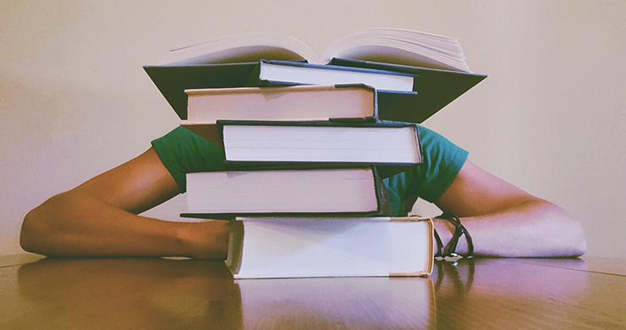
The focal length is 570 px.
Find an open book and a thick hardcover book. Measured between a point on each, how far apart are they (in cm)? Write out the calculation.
Open book: pixel (344, 62), depth ≈ 53.6 cm
Thick hardcover book: pixel (330, 247), depth ≈ 49.8 cm
Difference in the image plane ≈ 17.0 cm
Depth difference = 53.6 - 49.8 = 3.8 cm
Total distance = sqrt(difference in the image plane^2 + depth difference^2) = sqrt(17.0^2 + 3.8^2) = 17.4 cm
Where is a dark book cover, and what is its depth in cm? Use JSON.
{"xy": [387, 101], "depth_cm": 55.0}
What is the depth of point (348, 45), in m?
0.525
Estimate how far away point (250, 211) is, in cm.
50.2
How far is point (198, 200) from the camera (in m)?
0.505
